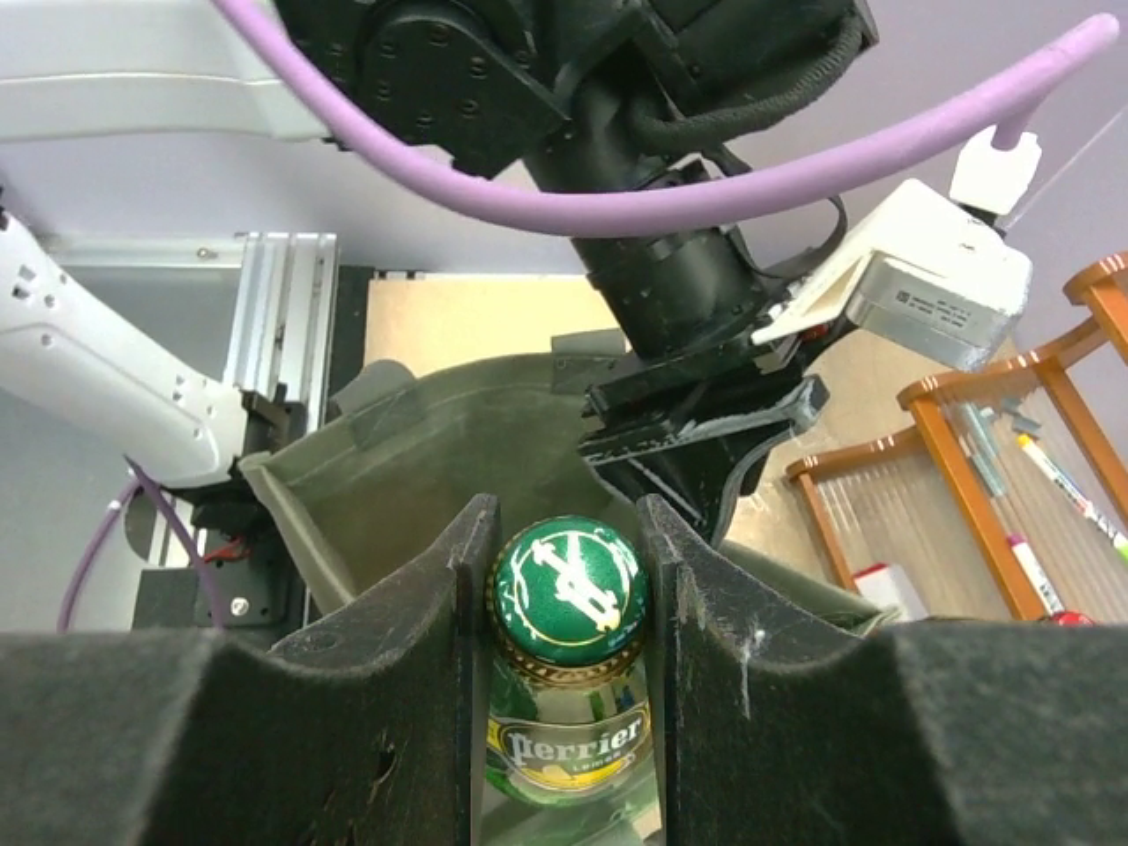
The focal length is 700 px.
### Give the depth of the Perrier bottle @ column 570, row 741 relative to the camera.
~4.5 inches.

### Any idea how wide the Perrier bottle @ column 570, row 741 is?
~0.9 inches.

